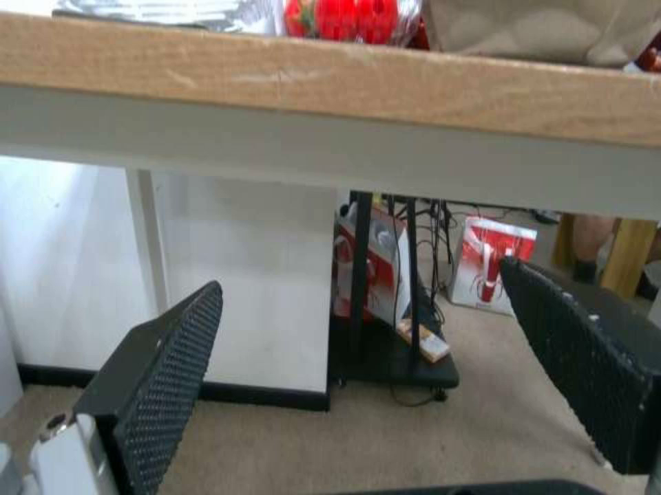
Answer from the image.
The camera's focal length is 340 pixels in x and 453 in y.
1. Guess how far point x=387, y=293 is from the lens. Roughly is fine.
Maybe 1128 millimetres.
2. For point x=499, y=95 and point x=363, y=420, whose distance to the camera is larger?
Looks like point x=363, y=420.
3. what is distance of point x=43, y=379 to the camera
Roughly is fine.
Around 1003 millimetres.
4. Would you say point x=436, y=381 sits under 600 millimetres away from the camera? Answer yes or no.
No
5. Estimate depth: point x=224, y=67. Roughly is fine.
Looks like 140 millimetres.
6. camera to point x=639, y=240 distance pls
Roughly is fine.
Its depth is about 1713 millimetres.
